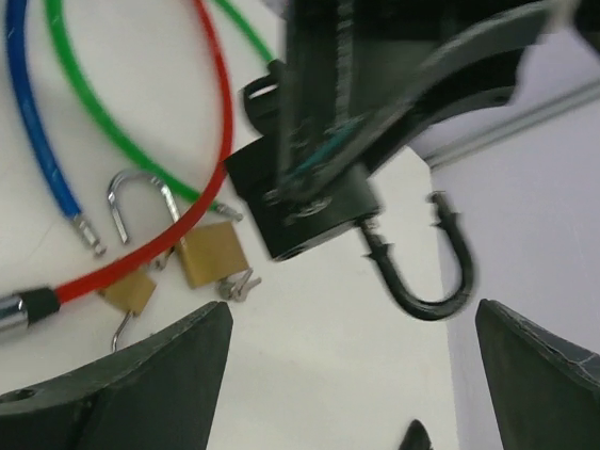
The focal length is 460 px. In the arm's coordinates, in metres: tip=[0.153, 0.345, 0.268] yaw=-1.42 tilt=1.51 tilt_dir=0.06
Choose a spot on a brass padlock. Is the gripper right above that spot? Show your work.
Brass padlock: pixel (208, 250)
Where the gripper would land: (27, 421)
Offset right in the image ≈ 0.084 m
Offset up in the image ≈ 0.161 m
Image right, in the arm's axes = (cos(yaw), sin(yaw)) = (cos(-1.42), sin(-1.42)) = (0.150, -0.989)
Image up, in the arm's axes = (-sin(yaw), cos(yaw)) = (0.989, 0.150)
Move = offset right × image right + offset up × image up = 0.084 × (0.150, -0.989) + 0.161 × (0.989, 0.150) = (0.172, -0.059) m
New position = tip + move = (0.153, 0.345) + (0.172, -0.059) = (0.325, 0.286) m
Distance to move = √(0.172² + (-0.059)²) = 0.182 m
Lined up (within 0.02 m)? 0.182 ≥ 0.02, so no
